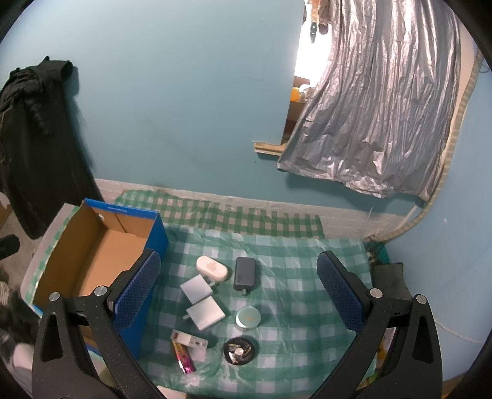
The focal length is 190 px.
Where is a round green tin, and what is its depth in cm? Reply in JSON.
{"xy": [248, 318], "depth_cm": 27.7}
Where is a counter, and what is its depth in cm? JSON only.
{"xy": [307, 261], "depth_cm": 42.8}
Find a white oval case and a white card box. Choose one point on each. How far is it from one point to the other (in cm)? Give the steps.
White oval case: at (212, 268), depth ≈ 37.9 cm
White card box: at (192, 340), depth ≈ 24.0 cm
Gap across the image ≈ 8.8 cm
Depth gap = 37.9 - 24.0 = 13.9 cm
Straight-line distance = √(gap across the image² + depth gap²) = √(8.8² + 13.9²) = 16.5 cm
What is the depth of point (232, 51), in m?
0.501
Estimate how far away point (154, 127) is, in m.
0.732
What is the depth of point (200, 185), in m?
0.945
